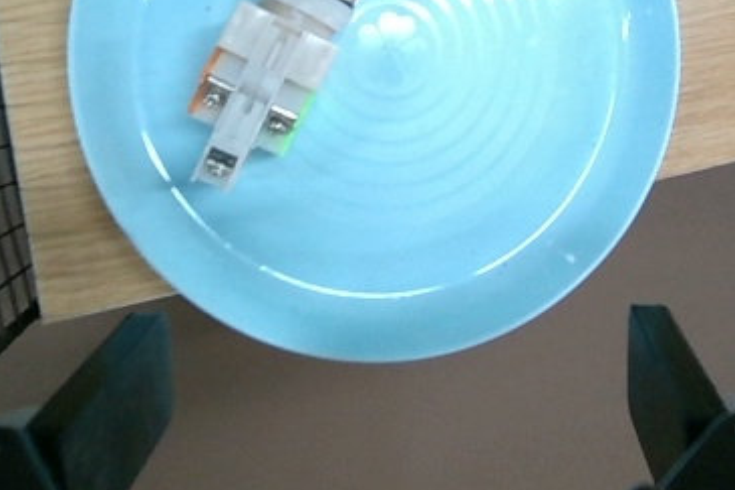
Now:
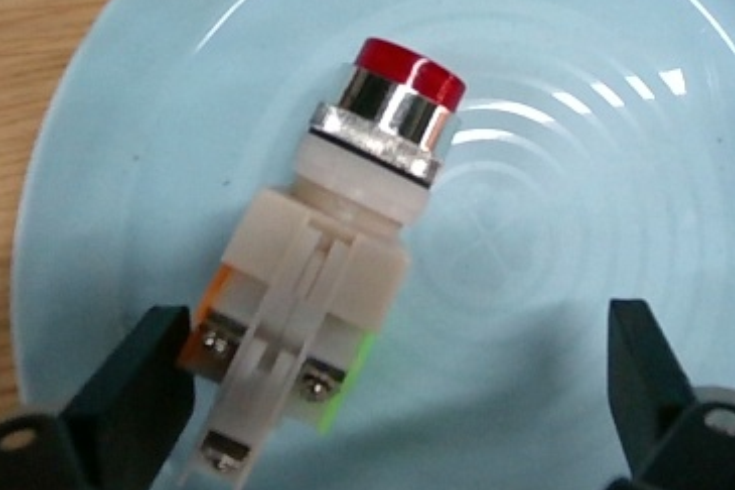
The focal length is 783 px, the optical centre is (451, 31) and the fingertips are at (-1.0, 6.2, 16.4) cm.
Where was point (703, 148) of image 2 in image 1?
out of view
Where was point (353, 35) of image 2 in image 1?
out of view
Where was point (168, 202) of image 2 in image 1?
[168, 20]
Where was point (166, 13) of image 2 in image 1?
out of view
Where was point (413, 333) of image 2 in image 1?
[340, 110]
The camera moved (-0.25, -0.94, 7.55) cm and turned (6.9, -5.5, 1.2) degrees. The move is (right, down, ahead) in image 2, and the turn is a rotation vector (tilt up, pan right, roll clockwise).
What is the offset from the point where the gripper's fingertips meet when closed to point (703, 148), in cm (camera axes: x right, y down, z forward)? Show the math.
In image 1: out of view, so can't triangulate
Depth ≈ 18.2 cm
Right of the camera = (x - centre x) * depth / focal length = (703 - 451) * 18.2 / 783 = 5.9 cm
Down from the camera = (y - centre y) * depth / focal length = (148 - 31) * 18.2 / 783 = 2.7 cm
Offset = (right, down, depth) - fingertips = (5.9, 2.7, 18.2) - (-1.0, 6.2, 16.4) = (6.9, -3.5, 1.8) cm
If I closed now, would that point be between the fingertips? no
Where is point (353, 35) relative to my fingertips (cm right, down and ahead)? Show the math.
In image 1: out of view, so can't triangulate
Depth ≈ 17.7 cm
Right of the camera = (x - centre x) * depth / focal length = (353 - 451) * 17.7 / 783 = -2.2 cm
Down from the camera = (y - centre y) * depth / focal length = (35 - 31) * 17.7 / 783 = 0.1 cm
Offset = (right, down, depth) - fingertips = (-2.2, 0.1, 17.7) - (-1.0, 6.2, 16.4) = (-1.2, -6.1, 1.3) cm
If I closed now, would that point be between the fingertips? no
